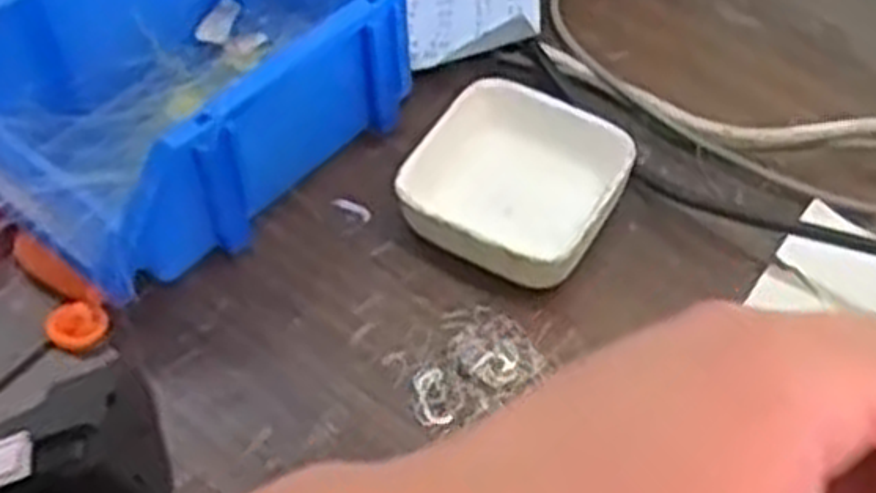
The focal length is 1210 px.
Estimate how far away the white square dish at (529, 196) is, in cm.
51.0
